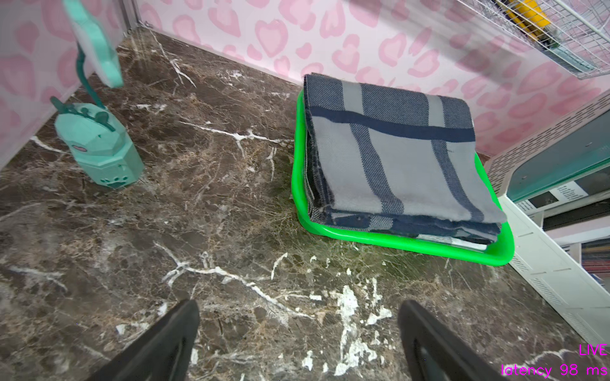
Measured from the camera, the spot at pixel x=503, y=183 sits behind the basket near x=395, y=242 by 16.7 cm.
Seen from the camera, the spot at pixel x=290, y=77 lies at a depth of 53.1 cm.
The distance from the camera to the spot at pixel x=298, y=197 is 26.2 cm.
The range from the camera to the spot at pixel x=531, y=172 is 40.3 cm.
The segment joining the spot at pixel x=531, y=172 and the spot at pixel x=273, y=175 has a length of 48.8 cm.
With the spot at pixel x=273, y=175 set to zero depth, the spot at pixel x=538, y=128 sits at 20.4 cm.
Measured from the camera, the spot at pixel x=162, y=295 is 25.3 cm away.
